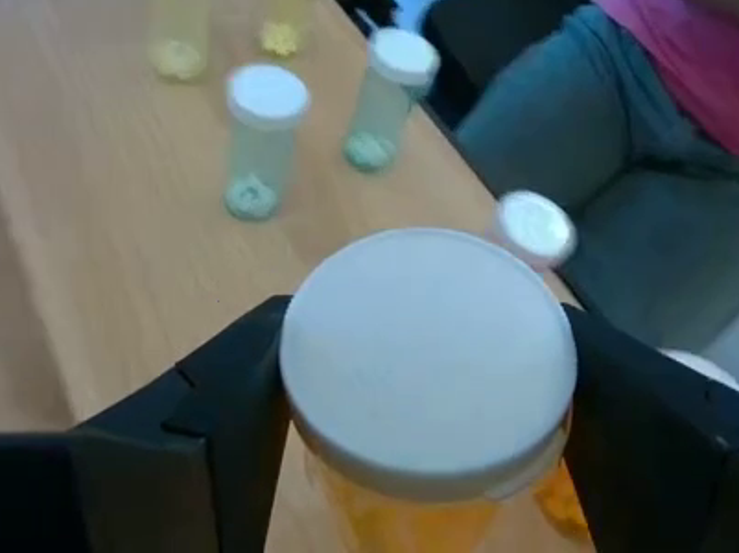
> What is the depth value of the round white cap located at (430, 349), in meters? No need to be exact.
Approximately 0.09 m.
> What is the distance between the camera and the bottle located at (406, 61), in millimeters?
Approximately 232 mm.
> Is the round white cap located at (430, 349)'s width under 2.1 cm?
Nope.
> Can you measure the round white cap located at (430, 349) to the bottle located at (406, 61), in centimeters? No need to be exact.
Approximately 16 cm.
